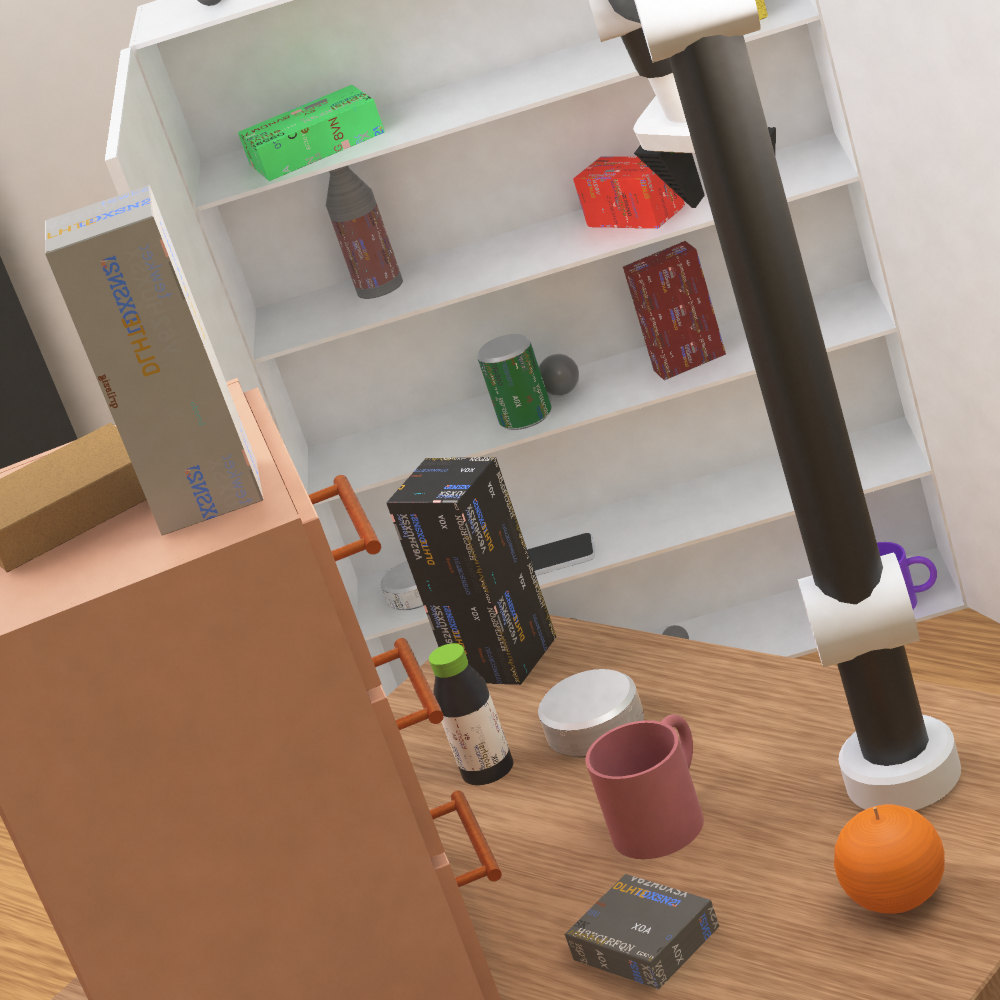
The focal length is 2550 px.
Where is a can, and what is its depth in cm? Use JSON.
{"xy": [587, 709], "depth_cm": 211.2}
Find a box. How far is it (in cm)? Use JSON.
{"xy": [153, 359], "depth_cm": 163.0}
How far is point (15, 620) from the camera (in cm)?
164.0
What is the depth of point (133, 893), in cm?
172.6
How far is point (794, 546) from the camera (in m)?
3.66
